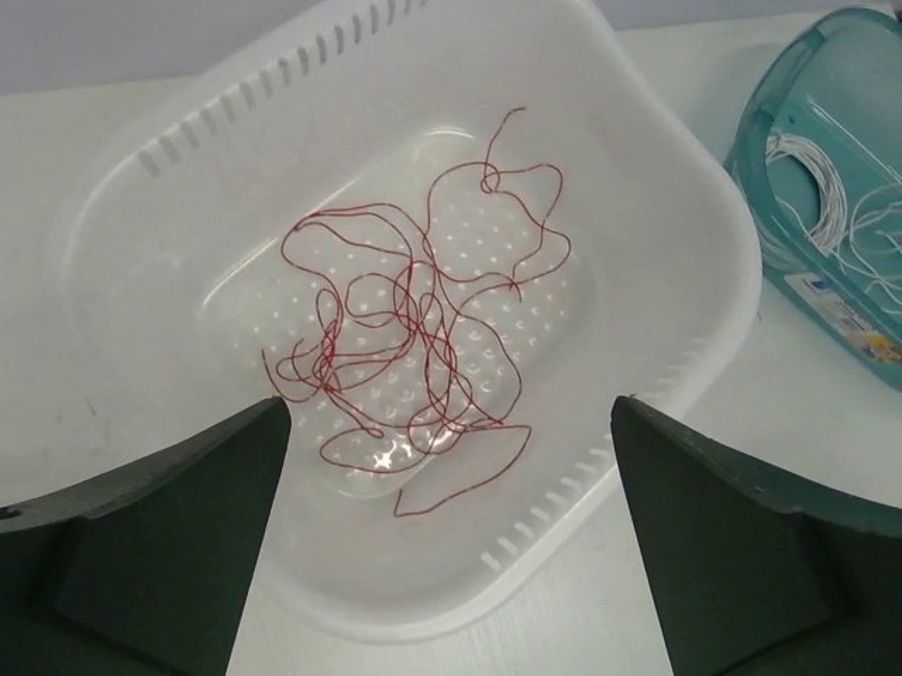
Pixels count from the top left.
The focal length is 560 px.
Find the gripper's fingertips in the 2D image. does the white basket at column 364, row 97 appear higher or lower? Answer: The white basket at column 364, row 97 is higher in the 2D image.
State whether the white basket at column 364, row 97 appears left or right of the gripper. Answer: Relative to the gripper, the white basket at column 364, row 97 is on the left.
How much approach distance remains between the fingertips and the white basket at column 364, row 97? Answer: The axial distance from the jaws to the white basket at column 364, row 97 is 263 millimeters.
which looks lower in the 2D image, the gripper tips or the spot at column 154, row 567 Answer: The spot at column 154, row 567 is lower in the 2D image.
